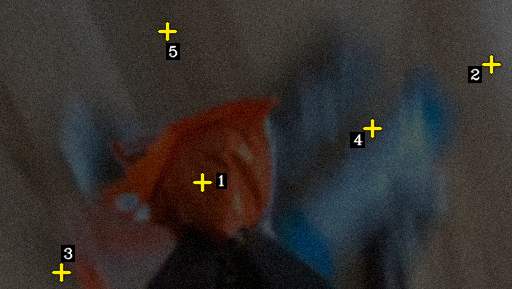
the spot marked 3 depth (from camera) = 19.0 cm
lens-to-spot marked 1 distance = 9.3 cm
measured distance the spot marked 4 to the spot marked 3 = 15.5 cm
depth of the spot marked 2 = 23.8 cm
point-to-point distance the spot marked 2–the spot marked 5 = 15.5 cm
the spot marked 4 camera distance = 22.0 cm
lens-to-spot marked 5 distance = 19.3 cm
